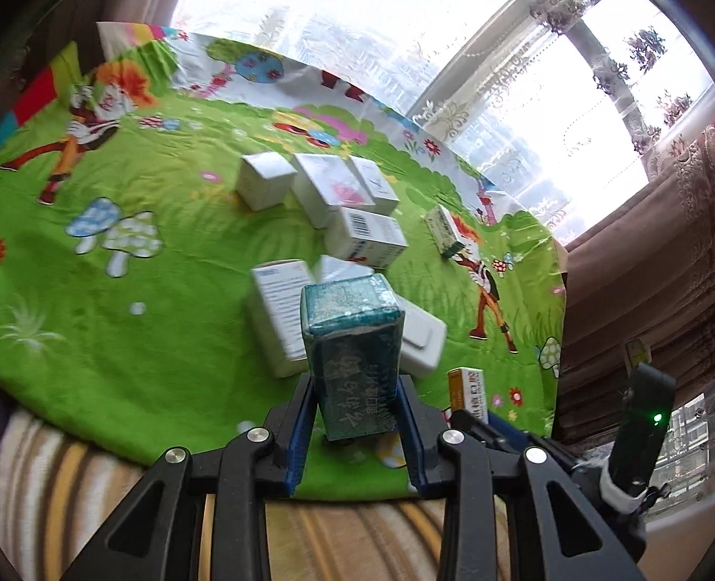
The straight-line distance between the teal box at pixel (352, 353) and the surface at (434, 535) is 18.1 centimetres.
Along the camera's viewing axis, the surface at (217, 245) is 21.6 centimetres out.
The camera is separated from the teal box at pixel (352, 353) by 8.6 centimetres.
